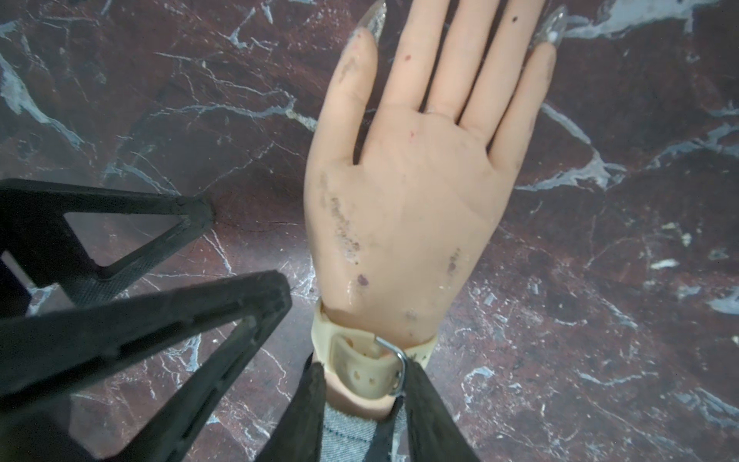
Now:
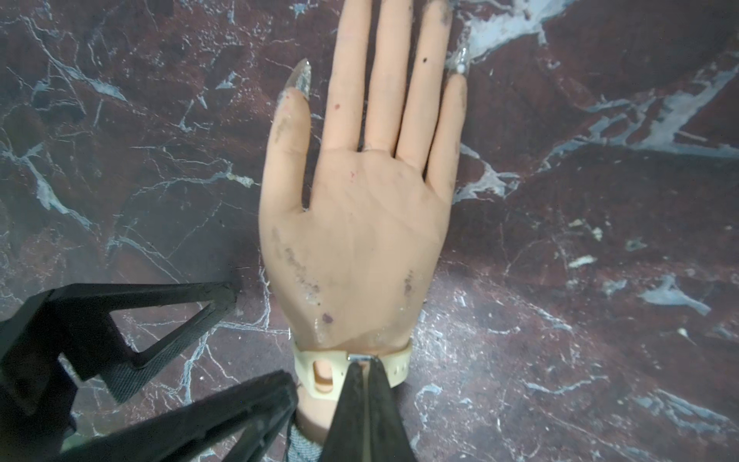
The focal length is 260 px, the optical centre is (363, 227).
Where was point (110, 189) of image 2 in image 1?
[117, 102]
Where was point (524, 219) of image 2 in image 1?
[619, 215]
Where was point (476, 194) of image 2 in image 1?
[577, 181]
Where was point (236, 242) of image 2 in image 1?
[285, 193]
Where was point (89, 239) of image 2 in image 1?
[77, 161]
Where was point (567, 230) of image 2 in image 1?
[658, 231]
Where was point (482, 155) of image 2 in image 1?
[593, 141]
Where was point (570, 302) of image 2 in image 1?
[642, 302]
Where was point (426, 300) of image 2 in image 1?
[498, 284]
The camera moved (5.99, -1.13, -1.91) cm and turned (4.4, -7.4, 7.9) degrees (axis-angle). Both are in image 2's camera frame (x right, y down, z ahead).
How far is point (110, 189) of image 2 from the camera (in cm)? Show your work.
In image 1: (117, 102)
Lens distortion: small, but non-square pixels can throw off triangulation
Estimated depth ≈ 20.1 cm
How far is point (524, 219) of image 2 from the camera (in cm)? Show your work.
In image 1: (619, 215)
Lens distortion: small
With the camera's turn undone = (619, 215) rotated by (-4.4, 7.4, -7.9) degrees = (690, 192)
Shift in x = 690 - 524 = 166 px
Pixels from centre = 690 - 363 = 327 px
Depth = (focal length · move right - pixels from centre · move ahead) / shift = (260 · 5.99 - 327 · (-1.91)) / 166 = (1557.4 - (-624.57)) / 166 = 2181.97 / 166 = 13.1 cm
